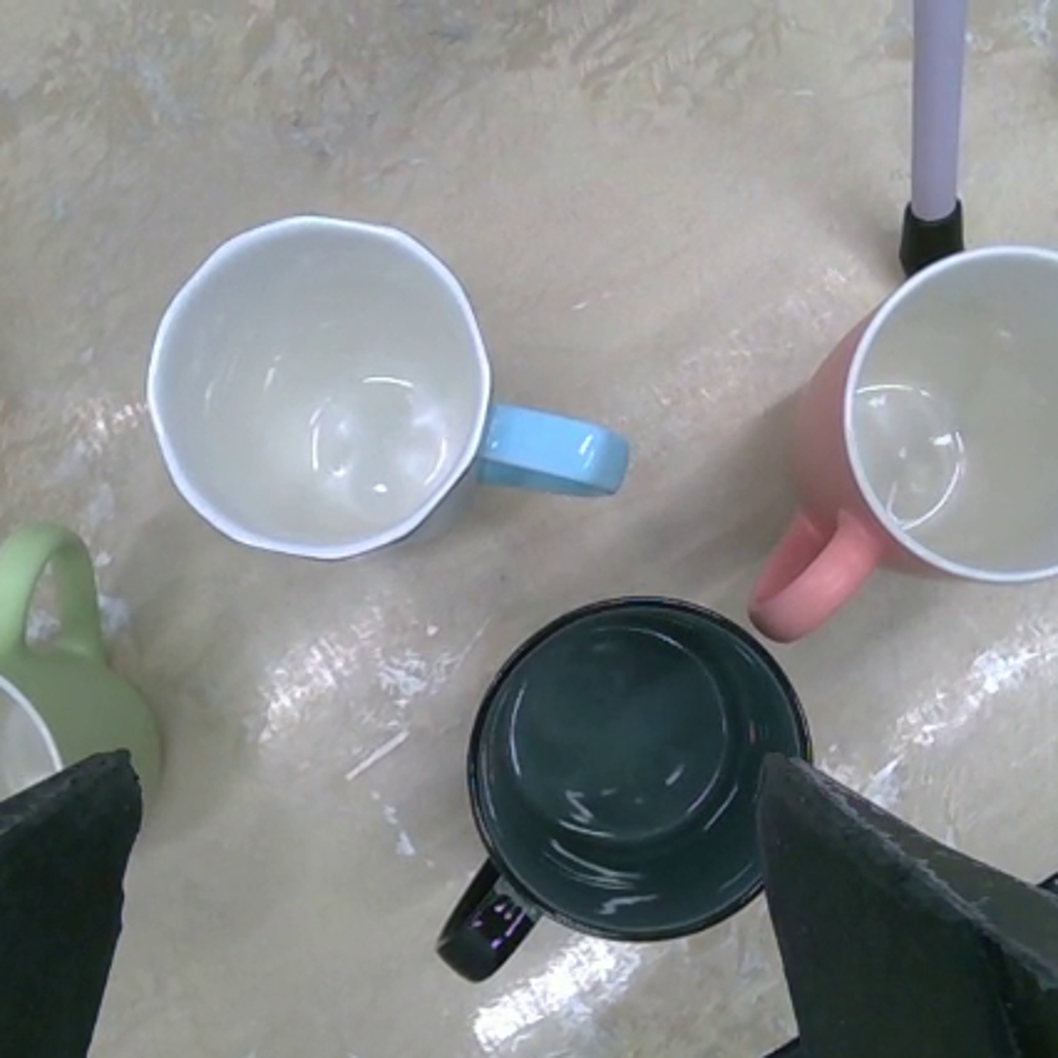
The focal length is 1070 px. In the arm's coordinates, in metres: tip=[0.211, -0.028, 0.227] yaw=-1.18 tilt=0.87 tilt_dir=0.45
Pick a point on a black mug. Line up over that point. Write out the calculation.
Black mug: pixel (644, 706)
Going straight down, the gripper lands at: (499, 711)
Error right in the image ≈ 0.043 m
Error up in the image ≈ -0.004 m
Image right, in the arm's axes = (cos(yaw), sin(yaw)) = (cos(-1.18), sin(-1.18)) = (0.381, -0.925)
Image up, in the arm's axes = (-sin(yaw), cos(yaw)) = (0.925, 0.381)
Move = error right × image right + error up × image up = 0.043 × (0.381, -0.925) + (-0.004) × (0.925, 0.381) = (0.013, -0.041) m
New position = tip + move = (0.211, -0.028) + (0.013, -0.041) = (0.224, -0.069) m
Distance to move = √(0.013² + (-0.041)²) = 0.043 m
Already lined up (within 0.02 m)? 0.043 ≥ 0.02, so no
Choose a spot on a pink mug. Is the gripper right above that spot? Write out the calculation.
Pink mug: pixel (987, 403)
Going straight down, the gripper lands at: (499, 711)
Error right in the image ≈ 0.154 m
Error up in the image ≈ 0.096 m
Image right, in the arm's axes = (cos(yaw), sin(yaw)) = (cos(-1.18), sin(-1.18)) = (0.381, -0.925)
Image up, in the arm's axes = (-sin(yaw), cos(yaw)) = (0.925, 0.381)
Move = error right × image right + error up × image up = 0.154 × (0.381, -0.925) + 0.096 × (0.925, 0.381) = (0.147, -0.106) m
New position = tip + move = (0.211, -0.028) + (0.147, -0.106) = (0.358, -0.134) m
Distance to move = √(0.147² + (-0.106)²) = 0.181 m
Lined up (within 0.02 m)? 0.181 ≥ 0.02, so no
